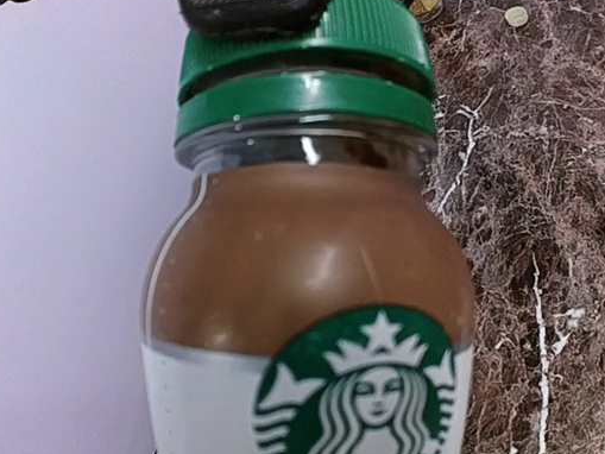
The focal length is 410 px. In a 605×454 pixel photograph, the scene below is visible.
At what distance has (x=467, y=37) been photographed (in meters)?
0.49

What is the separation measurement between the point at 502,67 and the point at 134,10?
1.774ft

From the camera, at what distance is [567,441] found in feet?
0.78

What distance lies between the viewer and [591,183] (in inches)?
12.27

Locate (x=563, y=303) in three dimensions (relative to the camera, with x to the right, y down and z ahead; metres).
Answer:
(0.220, 0.061, 0.290)

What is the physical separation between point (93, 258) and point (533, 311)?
54.1 cm

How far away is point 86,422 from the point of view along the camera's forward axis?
1.652ft

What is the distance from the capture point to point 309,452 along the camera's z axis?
0.152ft

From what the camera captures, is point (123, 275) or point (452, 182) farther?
point (123, 275)

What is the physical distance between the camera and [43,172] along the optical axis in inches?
18.63

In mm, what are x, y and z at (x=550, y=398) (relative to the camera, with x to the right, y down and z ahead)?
(200, 134, 264)

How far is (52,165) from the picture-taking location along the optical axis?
1.582 feet

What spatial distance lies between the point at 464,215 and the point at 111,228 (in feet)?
1.52

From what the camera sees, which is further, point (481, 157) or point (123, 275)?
point (123, 275)

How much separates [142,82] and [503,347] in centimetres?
58.9

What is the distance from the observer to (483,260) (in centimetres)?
35.9

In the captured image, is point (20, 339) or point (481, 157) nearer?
point (481, 157)
